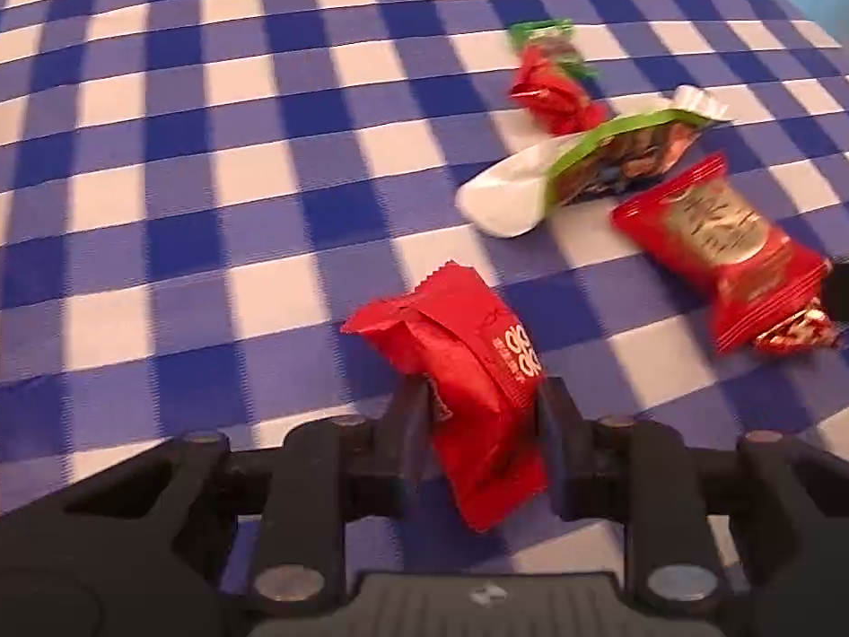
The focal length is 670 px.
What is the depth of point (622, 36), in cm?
32.8
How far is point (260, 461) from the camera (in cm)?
9.5
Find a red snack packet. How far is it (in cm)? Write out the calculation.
Position in the image: (472, 373)
Edge pixels: (410, 292), (537, 494)
Span in the image = √((537 − 410)² + (494 − 292)²) = 239 px
Physical span ≈ 5.8 cm
Depth = focal length × physical span / span in the image = 670 × 5.8 / 239 = 16.3 cm
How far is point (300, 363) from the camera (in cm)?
18.9
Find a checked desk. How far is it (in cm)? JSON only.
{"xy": [144, 162], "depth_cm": 22.6}
